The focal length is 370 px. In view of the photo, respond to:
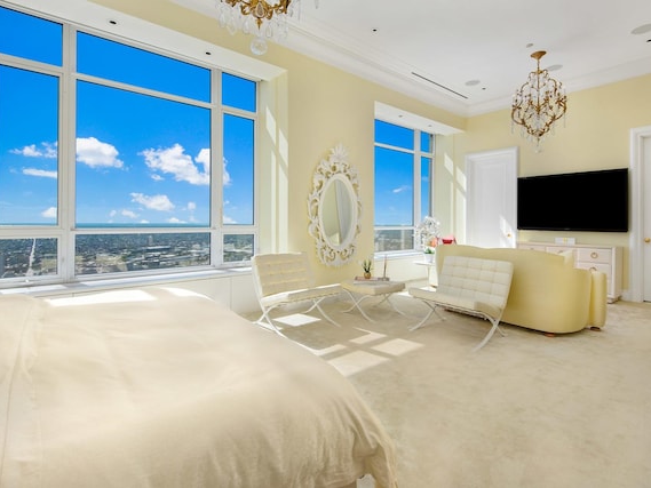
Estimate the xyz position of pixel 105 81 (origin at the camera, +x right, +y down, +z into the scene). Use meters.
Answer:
(-2.28, -1.68, 3.87)

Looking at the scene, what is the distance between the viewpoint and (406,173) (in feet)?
24.1

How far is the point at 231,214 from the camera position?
485 cm

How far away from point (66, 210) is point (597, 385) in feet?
15.7

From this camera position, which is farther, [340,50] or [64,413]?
[340,50]

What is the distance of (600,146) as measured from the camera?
5.72 meters

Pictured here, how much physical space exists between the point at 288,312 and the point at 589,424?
329 centimetres

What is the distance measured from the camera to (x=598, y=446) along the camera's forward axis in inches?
75.8

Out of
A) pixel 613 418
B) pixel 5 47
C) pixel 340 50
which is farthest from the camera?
pixel 340 50

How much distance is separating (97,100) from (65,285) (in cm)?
191

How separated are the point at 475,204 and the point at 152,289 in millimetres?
6458

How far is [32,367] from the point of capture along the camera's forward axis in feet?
3.98

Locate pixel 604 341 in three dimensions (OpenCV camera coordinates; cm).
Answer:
(270, 94, 362)

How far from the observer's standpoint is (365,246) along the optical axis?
5.69 metres

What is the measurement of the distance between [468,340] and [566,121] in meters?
4.52

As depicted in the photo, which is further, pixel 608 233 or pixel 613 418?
pixel 608 233

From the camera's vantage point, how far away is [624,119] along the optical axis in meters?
5.49

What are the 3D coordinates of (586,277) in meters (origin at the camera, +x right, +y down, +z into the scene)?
(2.59, 0.33, 3.72)

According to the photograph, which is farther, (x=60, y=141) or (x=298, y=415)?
(x=60, y=141)

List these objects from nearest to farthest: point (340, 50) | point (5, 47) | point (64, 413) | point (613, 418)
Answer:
point (64, 413)
point (613, 418)
point (5, 47)
point (340, 50)

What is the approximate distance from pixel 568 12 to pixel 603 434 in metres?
4.30

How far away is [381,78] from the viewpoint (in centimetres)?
577

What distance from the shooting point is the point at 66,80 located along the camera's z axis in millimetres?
3619
